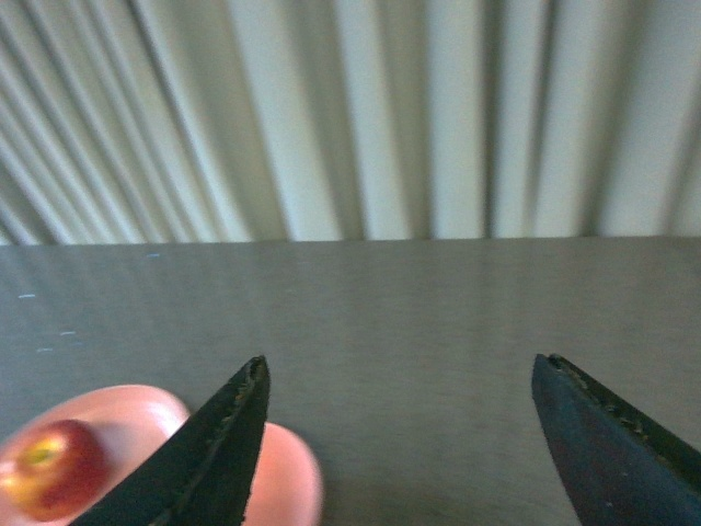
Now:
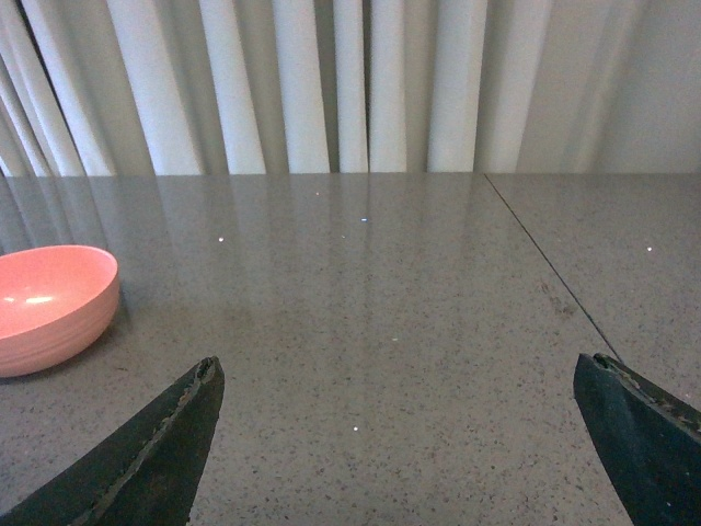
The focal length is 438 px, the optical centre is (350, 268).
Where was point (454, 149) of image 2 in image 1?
[642, 212]
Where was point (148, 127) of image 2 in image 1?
[287, 195]
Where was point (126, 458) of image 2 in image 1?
on the gripper
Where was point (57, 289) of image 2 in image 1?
hidden
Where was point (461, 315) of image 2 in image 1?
out of view
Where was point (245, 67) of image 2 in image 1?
[393, 131]
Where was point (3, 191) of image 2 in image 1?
[155, 266]
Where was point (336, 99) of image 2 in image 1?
[497, 159]
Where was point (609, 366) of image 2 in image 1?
on the gripper
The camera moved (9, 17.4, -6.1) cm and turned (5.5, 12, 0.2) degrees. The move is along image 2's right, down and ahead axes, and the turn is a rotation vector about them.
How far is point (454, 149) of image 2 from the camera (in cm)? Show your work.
In image 1: (642, 212)
Lens distortion: small
Without the rotation = (642, 212) rotated by (-5.5, -12, -0.2) degrees = (523, 257)
Parallax in y = 257 - 149 = 108 px
Pixels from centre = 257 - 268 = -11 px
Depth = (focal length * move down - pixels from centre * move ahead) / parallax = (438 * 17.4 - (-11) * (-6.1)) / 108 = (7621.2 - 67.1) / 108 = 7554.1 / 108 = 69.9 cm
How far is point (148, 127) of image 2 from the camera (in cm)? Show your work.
In image 1: (287, 195)
Lens distortion: small
Without the rotation = (287, 195) rotated by (-5.5, -12, -0.2) degrees = (190, 235)
Parallax in y = 235 - 127 = 108 px
Pixels from centre = 235 - 268 = -33 px
Depth = (focal length * move down - pixels from centre * move ahead) / parallax = (438 * 17.4 - (-33) * (-6.1)) / 108 = (7621.2 - 201.3) / 108 = 7419.9 / 108 = 68.7 cm
